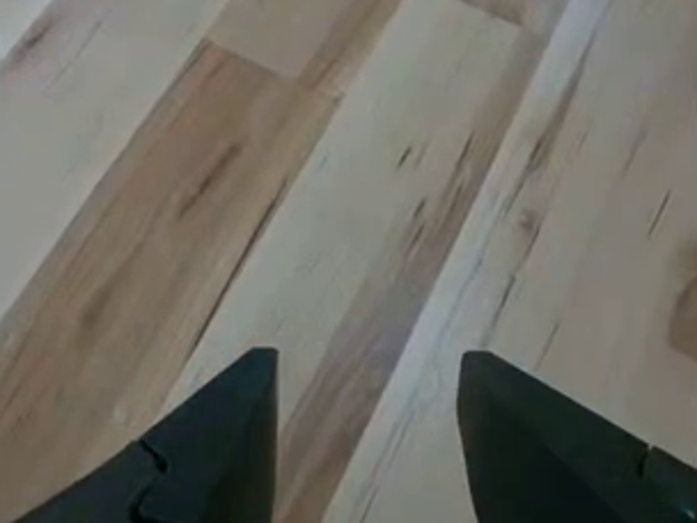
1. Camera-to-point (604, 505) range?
about 66 mm
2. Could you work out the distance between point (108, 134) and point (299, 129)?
about 50 mm
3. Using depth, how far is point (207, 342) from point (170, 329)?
about 9 mm
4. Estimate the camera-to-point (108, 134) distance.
about 192 mm
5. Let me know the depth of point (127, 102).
about 196 mm
